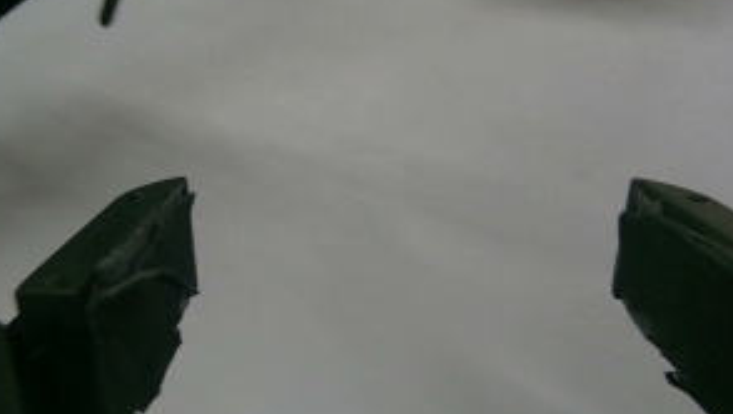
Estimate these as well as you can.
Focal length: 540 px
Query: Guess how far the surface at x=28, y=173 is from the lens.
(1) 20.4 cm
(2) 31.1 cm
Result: (2) 31.1 cm
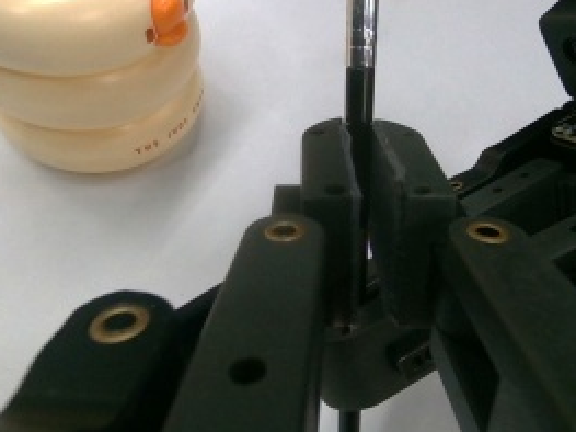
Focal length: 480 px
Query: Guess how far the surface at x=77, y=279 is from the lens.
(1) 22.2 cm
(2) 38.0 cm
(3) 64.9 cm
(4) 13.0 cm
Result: (1) 22.2 cm
